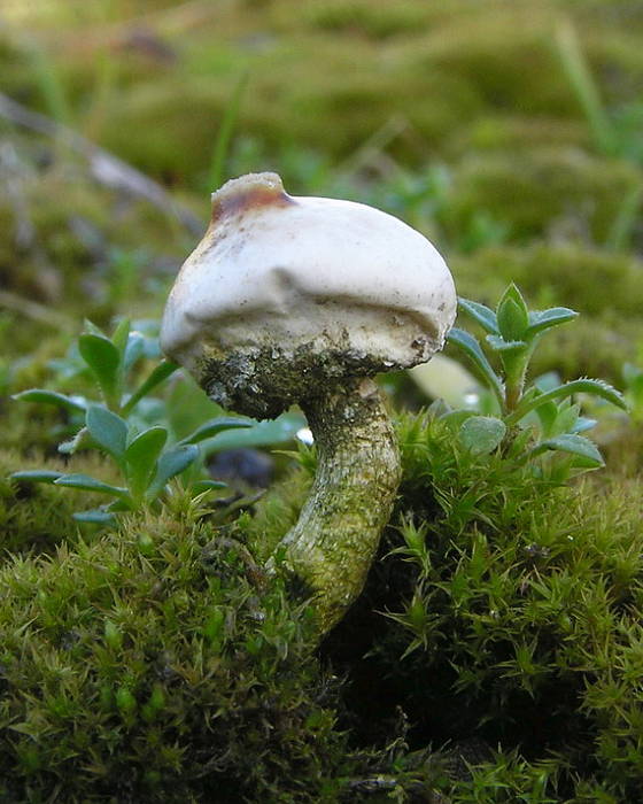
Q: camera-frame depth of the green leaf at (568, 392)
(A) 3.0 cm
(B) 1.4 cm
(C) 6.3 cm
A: C
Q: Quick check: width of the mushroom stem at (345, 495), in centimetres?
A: 0.4 cm
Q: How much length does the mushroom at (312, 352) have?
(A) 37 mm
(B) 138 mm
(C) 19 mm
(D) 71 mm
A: C
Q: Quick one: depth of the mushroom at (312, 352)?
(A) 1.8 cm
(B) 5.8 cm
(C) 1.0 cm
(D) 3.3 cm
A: B
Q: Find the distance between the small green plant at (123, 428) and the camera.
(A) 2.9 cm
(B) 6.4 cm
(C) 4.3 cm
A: B
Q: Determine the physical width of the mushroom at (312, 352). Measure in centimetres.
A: 1.1 cm
